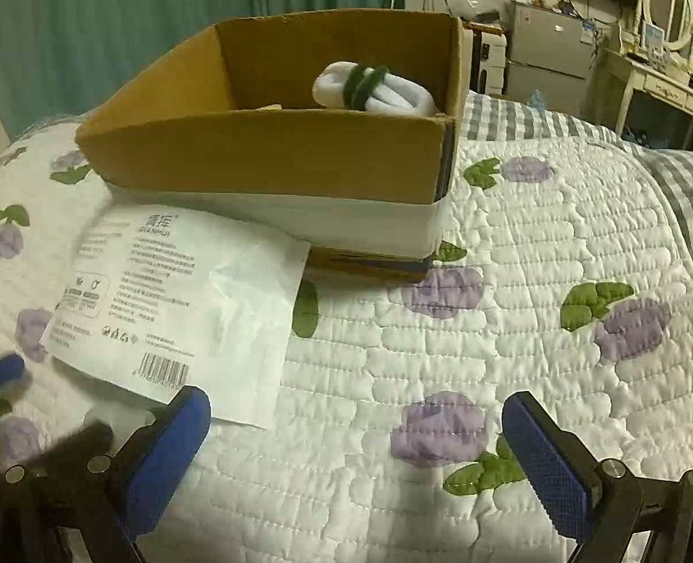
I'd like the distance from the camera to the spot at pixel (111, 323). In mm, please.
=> Roughly 150 millimetres.
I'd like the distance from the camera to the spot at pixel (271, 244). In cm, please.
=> I'd say 18.3 centimetres.
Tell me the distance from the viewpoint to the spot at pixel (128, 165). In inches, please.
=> That's 6.4 inches.
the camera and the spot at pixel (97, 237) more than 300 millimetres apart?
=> No.
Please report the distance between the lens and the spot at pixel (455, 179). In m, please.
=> The camera is 0.252 metres from the spot at pixel (455, 179).
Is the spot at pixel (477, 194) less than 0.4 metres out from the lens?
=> Yes.
